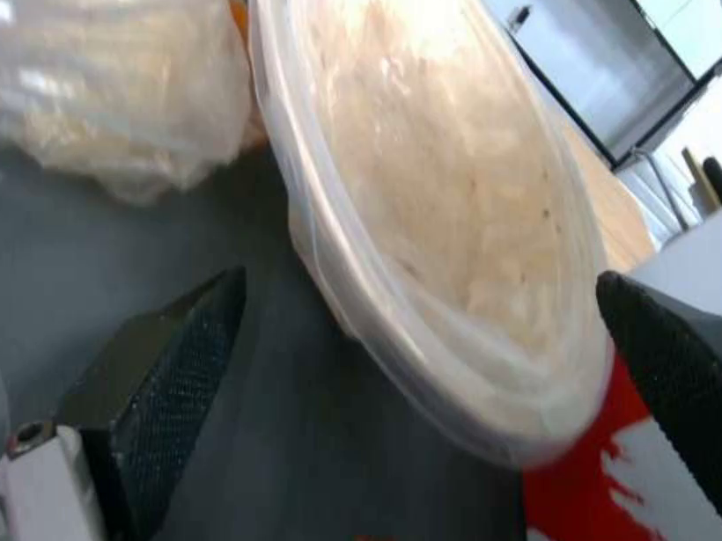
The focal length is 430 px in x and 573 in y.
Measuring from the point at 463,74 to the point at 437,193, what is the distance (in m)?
0.05

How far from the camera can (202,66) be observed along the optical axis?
119mm

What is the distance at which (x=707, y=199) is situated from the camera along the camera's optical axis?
104.0 centimetres

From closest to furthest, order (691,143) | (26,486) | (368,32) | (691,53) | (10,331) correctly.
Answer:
(26,486) → (10,331) → (368,32) → (691,143) → (691,53)

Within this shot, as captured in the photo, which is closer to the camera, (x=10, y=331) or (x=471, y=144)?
(x=10, y=331)

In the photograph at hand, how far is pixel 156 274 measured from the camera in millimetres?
136

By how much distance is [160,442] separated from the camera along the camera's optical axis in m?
0.08

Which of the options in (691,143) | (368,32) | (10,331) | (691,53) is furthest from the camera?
(691,53)

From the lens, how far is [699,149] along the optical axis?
128.8cm

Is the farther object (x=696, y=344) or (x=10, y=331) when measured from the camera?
(x=10, y=331)

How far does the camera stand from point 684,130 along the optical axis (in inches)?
49.72

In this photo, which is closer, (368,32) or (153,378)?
(153,378)

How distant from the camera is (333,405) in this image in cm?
15.5

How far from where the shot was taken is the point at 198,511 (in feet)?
0.38

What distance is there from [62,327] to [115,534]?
5.7 cm

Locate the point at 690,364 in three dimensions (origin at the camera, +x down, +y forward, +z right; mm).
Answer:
(14, 82, 67)

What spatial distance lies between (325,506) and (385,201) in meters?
0.10

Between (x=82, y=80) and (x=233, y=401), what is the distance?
77 millimetres

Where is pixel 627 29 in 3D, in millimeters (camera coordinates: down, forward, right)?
(-917, 2064, 1348)

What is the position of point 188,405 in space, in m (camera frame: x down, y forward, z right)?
(0.022, 0.094, -0.037)

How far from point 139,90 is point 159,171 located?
17 millimetres

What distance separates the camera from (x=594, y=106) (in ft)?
7.61

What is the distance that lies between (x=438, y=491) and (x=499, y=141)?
123 millimetres
